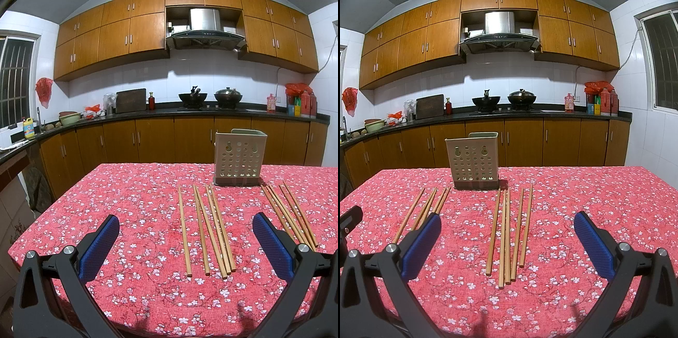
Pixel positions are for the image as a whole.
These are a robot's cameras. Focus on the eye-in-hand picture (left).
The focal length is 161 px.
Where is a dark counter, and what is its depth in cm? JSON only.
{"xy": [160, 114], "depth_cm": 145.1}
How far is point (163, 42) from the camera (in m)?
1.326
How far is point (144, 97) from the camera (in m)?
1.879
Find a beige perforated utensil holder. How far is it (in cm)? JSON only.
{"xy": [240, 157], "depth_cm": 39.7}
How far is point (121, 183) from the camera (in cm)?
45.3
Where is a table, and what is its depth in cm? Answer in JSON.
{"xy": [134, 197], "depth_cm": 38.2}
